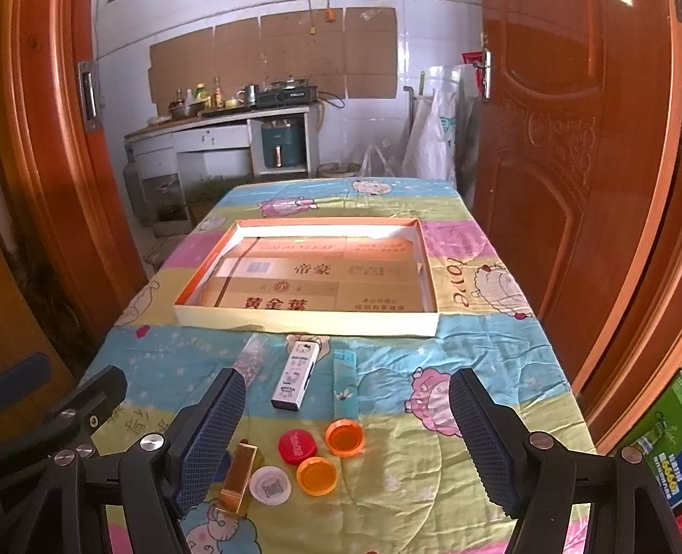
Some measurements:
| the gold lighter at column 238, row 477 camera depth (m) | 0.21 |
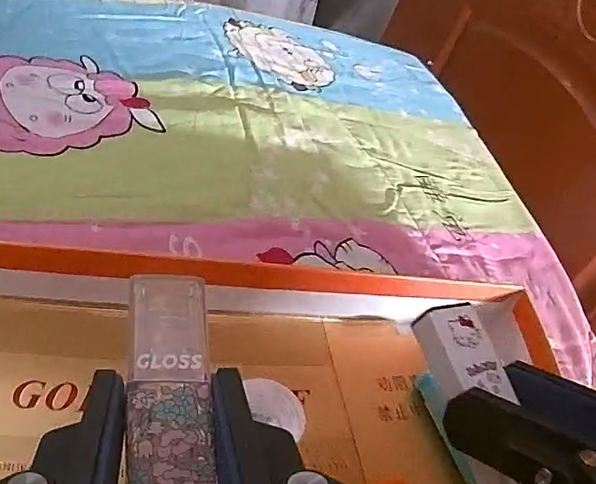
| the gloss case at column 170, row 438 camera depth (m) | 0.10 |
